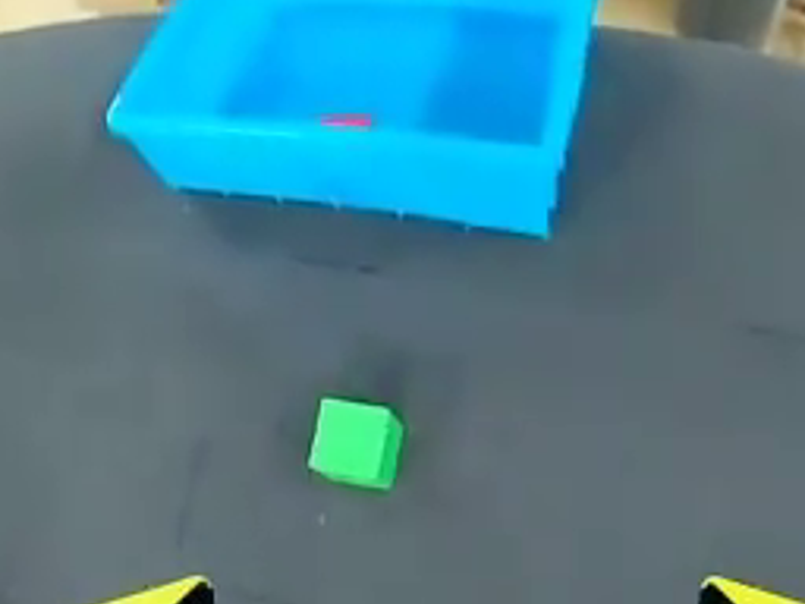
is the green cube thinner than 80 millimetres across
yep
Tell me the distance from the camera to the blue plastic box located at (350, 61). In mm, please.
about 360 millimetres
